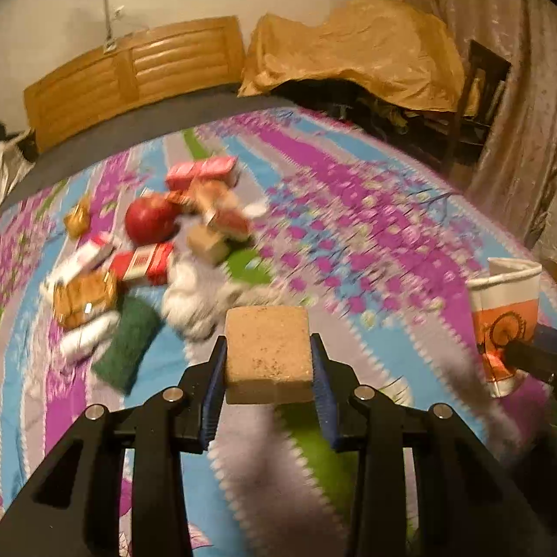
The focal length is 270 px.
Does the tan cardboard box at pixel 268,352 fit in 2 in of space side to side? Yes
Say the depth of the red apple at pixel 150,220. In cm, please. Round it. 33 cm
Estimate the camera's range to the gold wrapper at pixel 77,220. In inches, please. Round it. 15 in
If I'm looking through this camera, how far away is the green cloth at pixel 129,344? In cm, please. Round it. 22 cm
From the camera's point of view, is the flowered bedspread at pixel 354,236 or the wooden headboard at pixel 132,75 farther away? The wooden headboard
